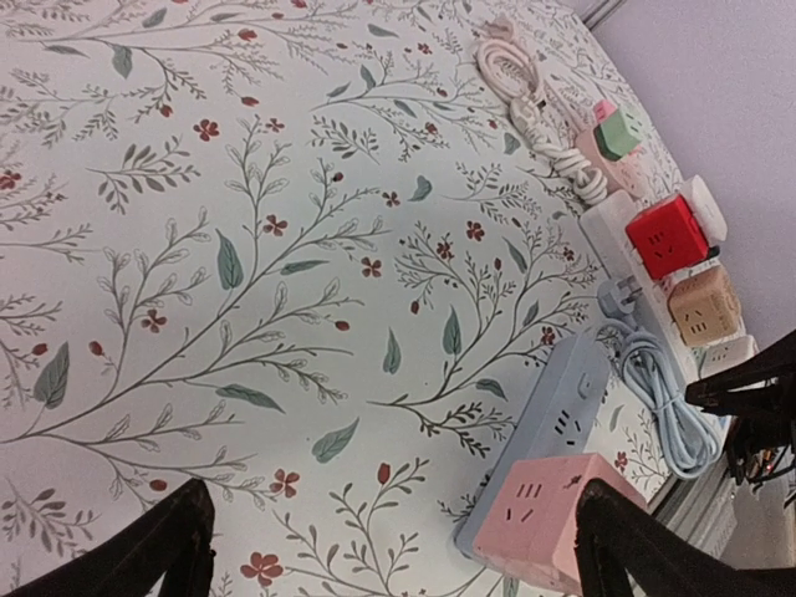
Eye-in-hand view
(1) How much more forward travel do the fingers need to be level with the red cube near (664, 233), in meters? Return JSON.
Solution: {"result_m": 0.257}
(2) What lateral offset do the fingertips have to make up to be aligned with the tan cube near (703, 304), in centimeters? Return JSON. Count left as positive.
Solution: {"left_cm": -28.4}
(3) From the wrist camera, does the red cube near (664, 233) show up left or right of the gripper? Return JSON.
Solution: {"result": "right"}
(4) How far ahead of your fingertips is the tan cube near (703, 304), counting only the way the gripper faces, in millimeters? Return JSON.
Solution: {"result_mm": 225}
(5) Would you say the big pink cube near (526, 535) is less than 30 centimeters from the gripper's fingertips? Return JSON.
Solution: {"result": true}
